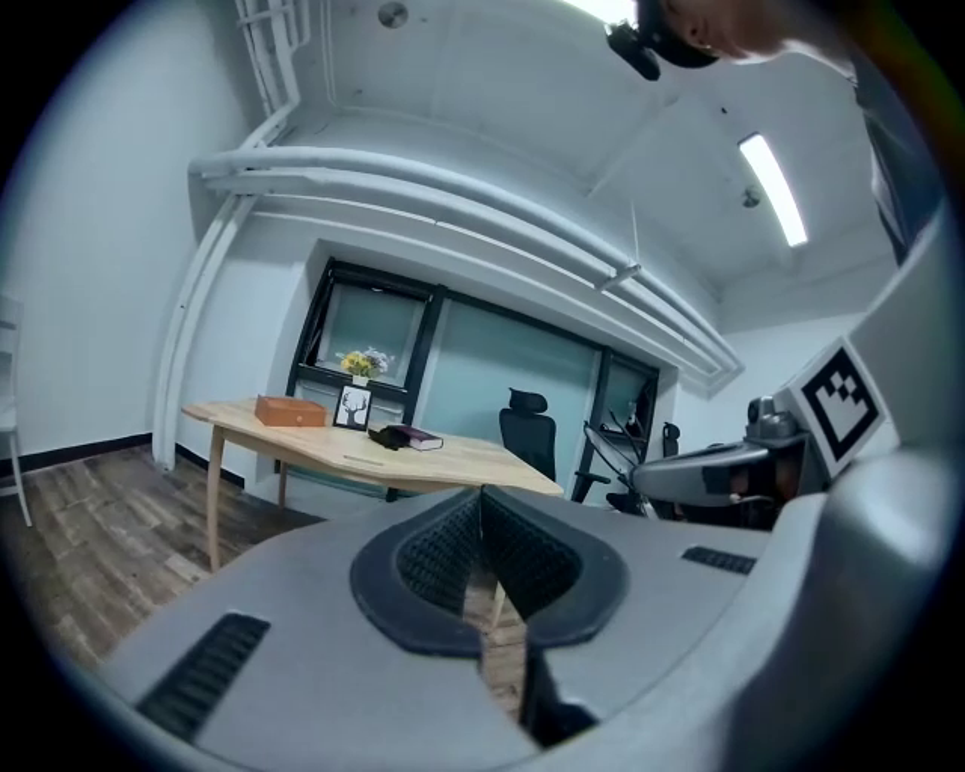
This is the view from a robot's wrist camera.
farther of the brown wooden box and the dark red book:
The dark red book
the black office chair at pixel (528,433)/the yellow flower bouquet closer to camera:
The yellow flower bouquet
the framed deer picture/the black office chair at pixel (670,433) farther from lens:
The black office chair
